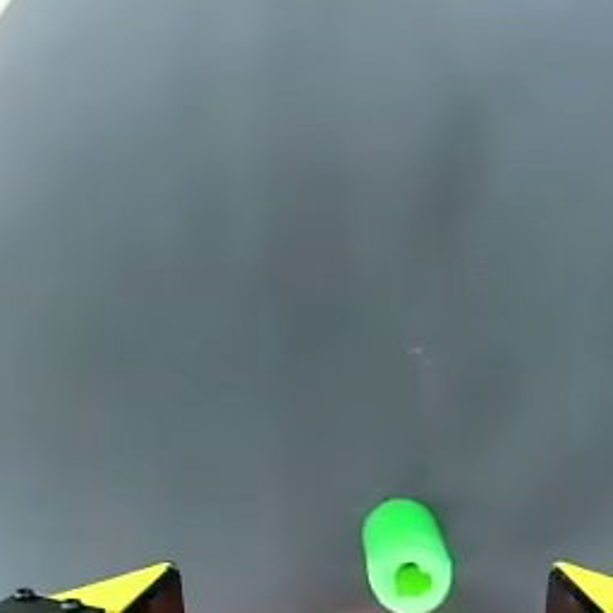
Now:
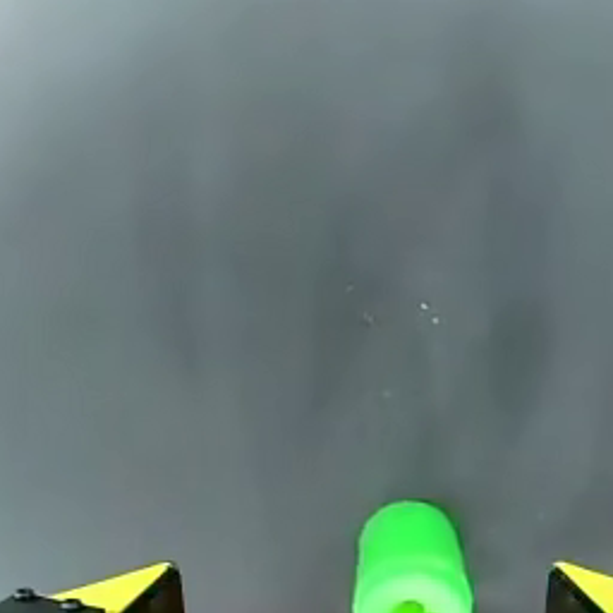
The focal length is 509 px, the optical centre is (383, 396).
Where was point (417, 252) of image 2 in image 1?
[414, 308]
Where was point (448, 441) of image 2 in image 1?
[432, 457]
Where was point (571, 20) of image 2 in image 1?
[554, 107]
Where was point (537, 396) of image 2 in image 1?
[502, 424]
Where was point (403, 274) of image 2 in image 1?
[402, 325]
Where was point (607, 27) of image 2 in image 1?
[584, 113]
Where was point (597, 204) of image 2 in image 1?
[559, 273]
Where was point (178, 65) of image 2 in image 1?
[219, 125]
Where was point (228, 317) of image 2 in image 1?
[262, 351]
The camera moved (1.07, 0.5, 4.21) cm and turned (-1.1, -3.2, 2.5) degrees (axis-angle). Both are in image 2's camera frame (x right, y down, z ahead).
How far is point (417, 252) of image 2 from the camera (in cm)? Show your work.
Match in image 1: (414, 308)
Lens distortion: small
Corrected for the turn = (414, 308) rotated by (1.1, 3.2, -2.5) degrees = (439, 296)
Disparity in y = 296 − 252 = 44 px
Pixels from centre = 296 − 396 = -100 px
Depth = (focal length × move down − pixels from centre × move ahead) / disparity = (509 × 0.5 − (-100) × 4.21) / 44 = (254.5 − (-421)) / 44 = 675.5 / 44 = 15.4 cm
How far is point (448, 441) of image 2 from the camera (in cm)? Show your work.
Match in image 1: (432, 457)
Lens distortion: small
Corrected for the turn = (432, 457) rotated by (1.1, 3.2, -2.5) degrees = (463, 445)
Disparity in x = 463 − 448 = 15 px
Pixels from centre = 463 − 383 = 80 px
Depth = (focal length × move right − pixels from centre × move ahead) / disparity = (509 × 1.07 − 80 × 4.21) / 15 = (544.63 − 336.8) / 15 = 207.83 / 15 = 13.9 cm
